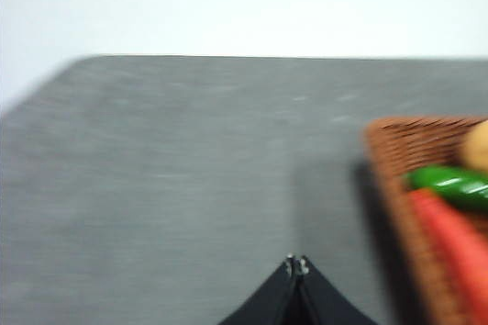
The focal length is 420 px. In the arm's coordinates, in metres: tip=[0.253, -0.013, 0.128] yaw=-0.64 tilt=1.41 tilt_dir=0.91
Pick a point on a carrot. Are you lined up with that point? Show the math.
Carrot: at (469, 259)
Where the gripper would land, going straight down: below the picture
Gap right in the picture ≈ 0.112 m
Gap up in the picture ≈ 0.097 m
Picture right, in the arm's axes = (cos(yaw), sin(yaw)) = (cos(-0.64), sin(-0.64)) = (0.802, -0.597)
Picture up, in the arm's axes = (-sin(yaw), cos(yaw)) = (0.597, 0.802)
Move = gap right · picture right + gap up · picture up = 0.112 · (0.802, -0.597) + 0.097 · (0.597, 0.802) = (0.148, 0.011) m
New position = tip + move = (0.253, -0.013) + (0.148, 0.011) = (0.401, -0.002) m
Length of the move = √(0.148² + 0.011²) = 0.148 m
Lined up (within 0.02 m)? 0.148 ≥ 0.02, so no
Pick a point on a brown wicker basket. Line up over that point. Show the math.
Brown wicker basket: at (408, 232)
Where the gripper would land, going straight down: below the picture
Gap right in the picture ≈ 0.073 m
Gap up in the picture ≈ 0.102 m
Picture right, in the arm's axes = (cos(yaw), sin(yaw)) = (cos(-0.64), sin(-0.64)) = (0.802, -0.597)
Picture up, in the arm's axes = (-sin(yaw), cos(yaw)) = (0.597, 0.802)
Move = gap right · picture right + gap up · picture up = 0.073 · (0.802, -0.597) + 0.102 · (0.597, 0.802) = (0.119, 0.038) m
New position = tip + move = (0.253, -0.013) + (0.119, 0.038) = (0.372, 0.025) m
Length of the move = √(0.119² + 0.038²) = 0.125 m
Already lined up (within 0.02 m)? 0.125 ≥ 0.02, so no
